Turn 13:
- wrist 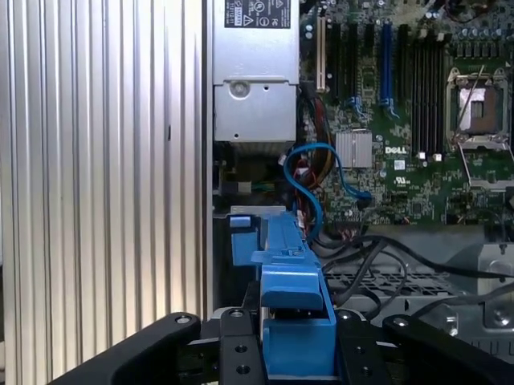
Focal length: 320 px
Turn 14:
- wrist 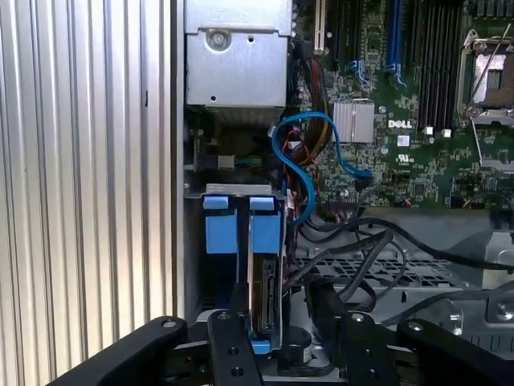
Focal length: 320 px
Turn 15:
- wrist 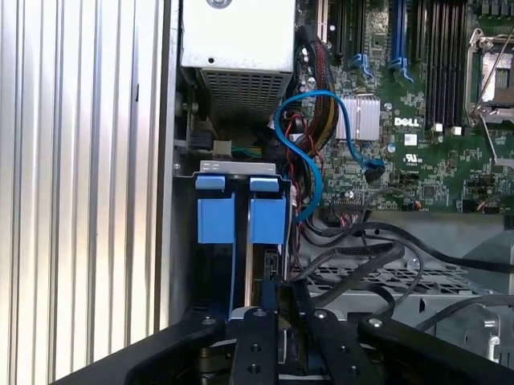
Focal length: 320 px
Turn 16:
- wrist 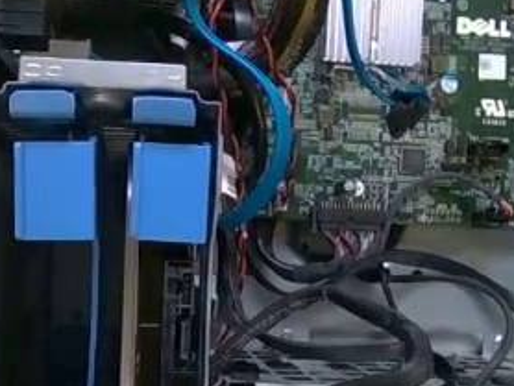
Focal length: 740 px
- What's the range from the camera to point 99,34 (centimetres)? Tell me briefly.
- About 32.4 cm.
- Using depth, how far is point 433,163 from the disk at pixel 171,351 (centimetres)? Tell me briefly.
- Roughly 20.0 cm in a straight line.
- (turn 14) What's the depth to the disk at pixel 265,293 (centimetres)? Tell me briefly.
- 23.0 cm.
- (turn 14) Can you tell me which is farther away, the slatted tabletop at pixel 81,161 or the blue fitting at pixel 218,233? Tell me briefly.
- The slatted tabletop sits farther back.
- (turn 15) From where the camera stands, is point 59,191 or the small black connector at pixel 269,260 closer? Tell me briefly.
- The small black connector at pixel 269,260 is the nearer one.
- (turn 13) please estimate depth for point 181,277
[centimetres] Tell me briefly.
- Maybe 40.4 cm.
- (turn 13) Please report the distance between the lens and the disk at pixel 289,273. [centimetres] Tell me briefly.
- Approximately 11.1 cm.
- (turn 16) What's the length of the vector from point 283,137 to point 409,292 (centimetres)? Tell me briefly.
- My estimate is 15.6 cm.
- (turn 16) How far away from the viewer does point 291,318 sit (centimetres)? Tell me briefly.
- It's 34.7 cm away.
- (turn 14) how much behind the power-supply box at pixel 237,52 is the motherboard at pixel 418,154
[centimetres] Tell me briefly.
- The motherboard at pixel 418,154 is 15.8 cm farther back.
